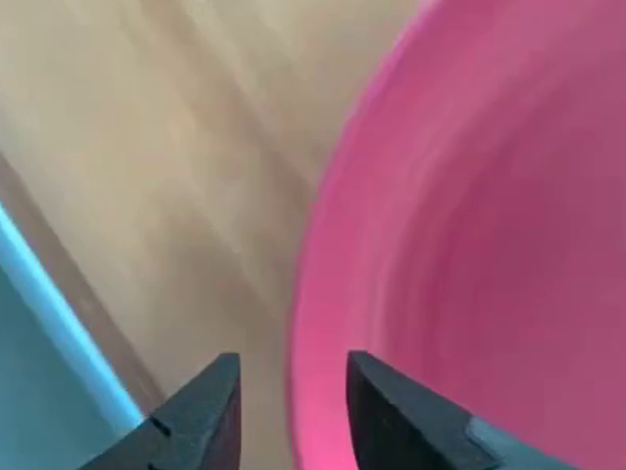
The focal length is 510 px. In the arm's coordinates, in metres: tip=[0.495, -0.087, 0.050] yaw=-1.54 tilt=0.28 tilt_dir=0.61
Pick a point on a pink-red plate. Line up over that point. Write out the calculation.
Pink-red plate: at (522, 261)
Where the gripper would land: (305, 348)
Gap right in the image ≈ 0.060 m
Gap up in the image ≈ 0.020 m
Image right, in the arm's axes = (cos(yaw), sin(yaw)) = (cos(-1.54), sin(-1.54)) = (0.031, -1.000)
Image up, in the arm's axes = (-sin(yaw), cos(yaw)) = (1.000, 0.031)
Move = gap right · image right + gap up · image up = 0.060 · (0.031, -1.000) + 0.020 · (1.000, 0.031) = (0.022, -0.059) m
New position = tip + move = (0.495, -0.087) + (0.022, -0.059) = (0.517, -0.146) m
Length of the move = √(0.022² + (-0.059)²) = 0.063 m
Lined up to begin with (within 0.02 m)? 0.063 ≥ 0.02, so no
